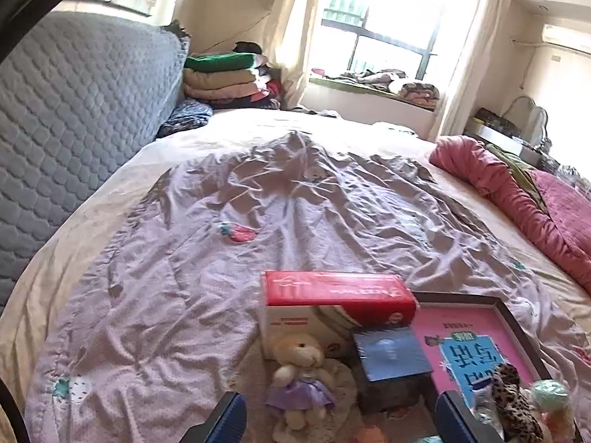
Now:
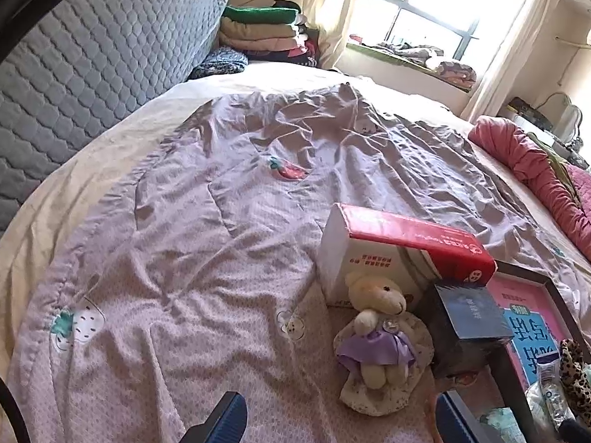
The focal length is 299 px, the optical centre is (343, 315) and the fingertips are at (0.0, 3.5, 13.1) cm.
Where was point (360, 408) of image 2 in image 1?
out of view
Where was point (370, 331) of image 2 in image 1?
[288, 382]
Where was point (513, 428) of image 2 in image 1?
out of view
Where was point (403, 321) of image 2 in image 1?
[323, 370]
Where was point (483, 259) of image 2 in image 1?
[403, 301]
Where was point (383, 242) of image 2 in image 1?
[296, 305]
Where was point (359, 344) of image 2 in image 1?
[280, 394]
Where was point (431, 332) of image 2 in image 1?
[355, 374]
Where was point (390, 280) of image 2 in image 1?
[308, 336]
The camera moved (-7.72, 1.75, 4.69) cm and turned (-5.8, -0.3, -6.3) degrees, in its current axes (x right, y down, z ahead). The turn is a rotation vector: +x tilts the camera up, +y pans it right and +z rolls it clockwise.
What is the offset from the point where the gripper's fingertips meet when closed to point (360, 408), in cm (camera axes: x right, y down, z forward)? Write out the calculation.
Same point in image 1: out of view, so can't triangulate
Depth ≈ 22.2 cm
Right of the camera ≈ 1.3 cm
Down from the camera ≈ 7.2 cm
From the fingertips = (right, down, depth) - fingertips = (1.3, 7.2, 22.2) - (0.0, 3.5, 13.1) = (1.3, 3.7, 9.1) cm
Between the fingers? no
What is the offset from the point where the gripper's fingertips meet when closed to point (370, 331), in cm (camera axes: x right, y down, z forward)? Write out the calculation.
Same point in image 1: (288, 382)
Lens distortion: small
Without the rotation = (288, 382) rotated by (5.8, 0.3, 6.3) degrees = (285, 345)
Disparity in x = 285 - 370 = -85 px
Pixels from centre = 285 - 343 = -58 px
Depth = (focal length × move right - pixels from centre × move ahead) / disparity = (299 × (-7.72) - (-58) × 4.69) / (-85) = (-2308.28 - (-272.02)) / (-85) = -2036.26 / (-85) = 24.0 cm
Right of the camera = (x - centre x) × depth / focal length = (370 - 343) × 24.0 / 299 = 2.2 cm
Down from the camera = (y - centre y) × depth / focal length = (331 - 315) × 24.0 / 299 = 1.3 cm
From the fingertips = (right, down, depth) - fingertips = (2.2, 1.3, 24.0) - (0.0, 3.5, 13.1) = (2.2, -2.2, 10.9) cm
Between the fingers? no
